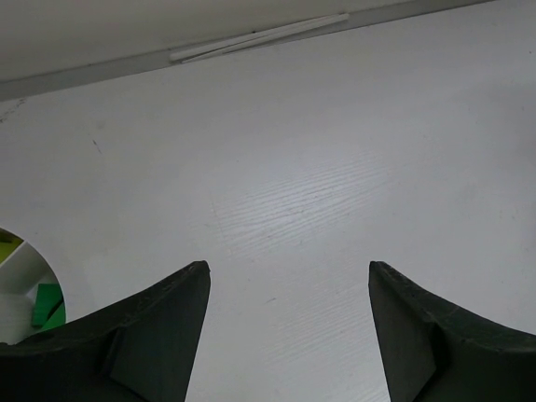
> Where, left or right, would the green lego @ (x=47, y=303) be in a left-right mirrored copy of the picture?
right
> Which side of the green lego @ (x=47, y=303) do I put my fingers on to slide it farther from the gripper, left or right, in the camera view?
right
